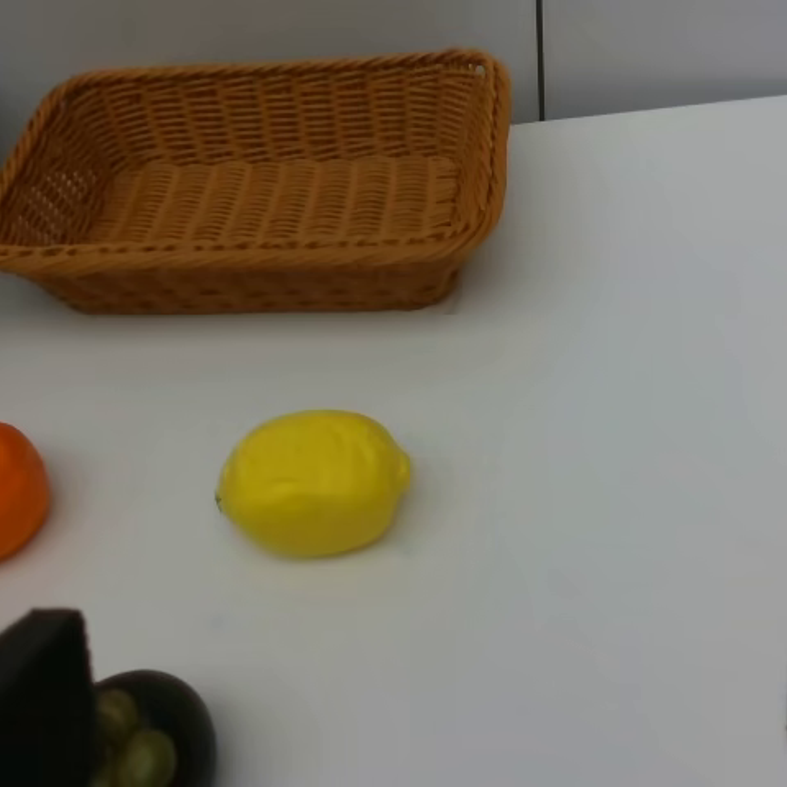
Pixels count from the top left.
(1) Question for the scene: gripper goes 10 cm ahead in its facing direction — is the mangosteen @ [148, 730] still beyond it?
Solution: yep
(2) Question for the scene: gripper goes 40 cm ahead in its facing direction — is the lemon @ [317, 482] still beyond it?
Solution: nope
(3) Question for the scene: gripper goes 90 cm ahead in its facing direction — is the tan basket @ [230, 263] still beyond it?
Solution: nope
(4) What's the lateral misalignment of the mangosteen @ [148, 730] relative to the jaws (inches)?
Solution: left 3.7
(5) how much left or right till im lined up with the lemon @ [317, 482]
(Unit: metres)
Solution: left 0.042
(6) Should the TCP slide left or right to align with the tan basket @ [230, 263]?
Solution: left
